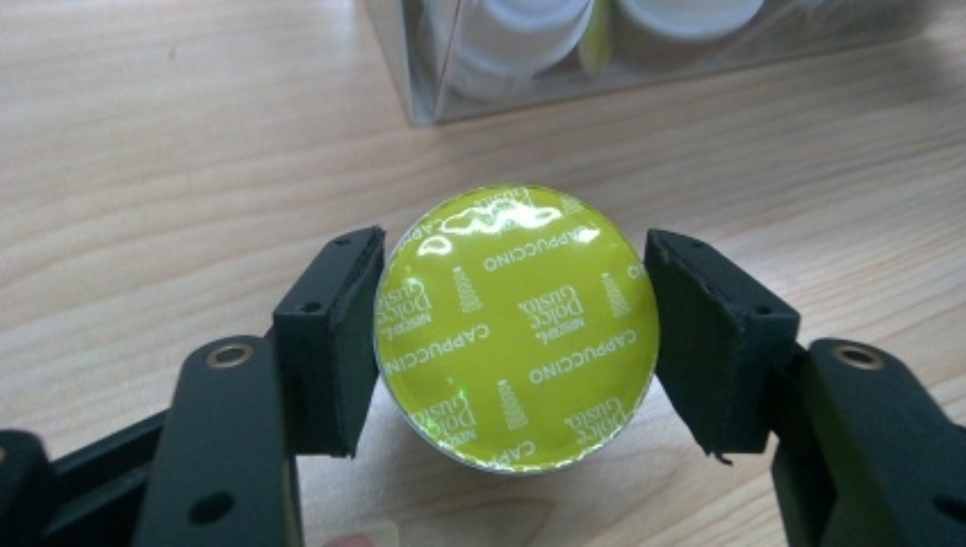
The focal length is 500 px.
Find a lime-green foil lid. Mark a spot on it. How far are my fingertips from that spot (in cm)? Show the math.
Where the fingertips would meet: at (505, 252), depth ~ 10.8 cm
Lime-green foil lid: at (518, 308), depth ~ 8.2 cm
Ahead = object depth - fingertip depth = 8.2 - 10.8 = -2.6 cm
Right of the fingertips ~ 0.1 cm
Down from the fingertips ~ 1.0 cm
Total distance = sqrt(ahead**2 + right**2 + down**2) = sqrt((-2.6)**2 + 0.1**2 + 1.0**2) = 2.8 cm
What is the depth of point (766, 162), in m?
0.190
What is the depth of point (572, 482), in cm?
12.7
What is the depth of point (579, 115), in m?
0.197
